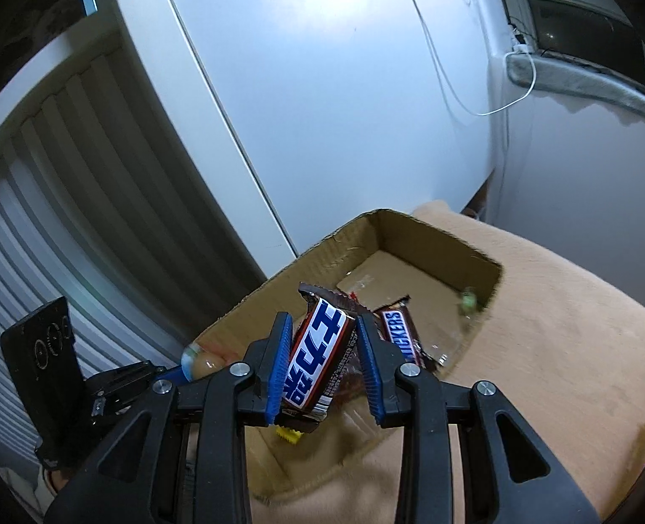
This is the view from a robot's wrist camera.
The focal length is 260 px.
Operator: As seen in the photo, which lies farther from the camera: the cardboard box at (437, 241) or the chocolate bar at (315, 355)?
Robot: cardboard box
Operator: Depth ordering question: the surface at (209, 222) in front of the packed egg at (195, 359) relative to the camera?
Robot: no
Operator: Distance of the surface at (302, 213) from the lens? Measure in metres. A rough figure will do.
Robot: 0.26
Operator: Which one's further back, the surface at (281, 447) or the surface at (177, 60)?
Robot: surface at (281, 447)
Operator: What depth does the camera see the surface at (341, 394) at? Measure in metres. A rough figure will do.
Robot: 0.20
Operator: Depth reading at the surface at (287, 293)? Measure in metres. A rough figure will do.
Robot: 0.27
